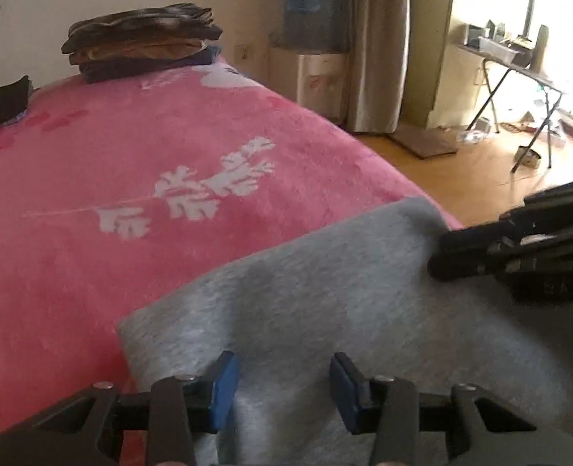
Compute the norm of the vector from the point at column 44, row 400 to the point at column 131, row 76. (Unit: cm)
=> 58.1 cm
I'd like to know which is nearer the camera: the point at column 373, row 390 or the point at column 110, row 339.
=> the point at column 373, row 390
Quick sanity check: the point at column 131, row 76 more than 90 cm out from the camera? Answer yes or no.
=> no
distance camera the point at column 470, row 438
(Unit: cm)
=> 6.3 cm
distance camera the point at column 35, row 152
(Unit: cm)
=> 36.3 cm
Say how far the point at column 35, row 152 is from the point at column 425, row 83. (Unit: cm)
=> 167.2 cm
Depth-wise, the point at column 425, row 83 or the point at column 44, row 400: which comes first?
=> the point at column 44, row 400
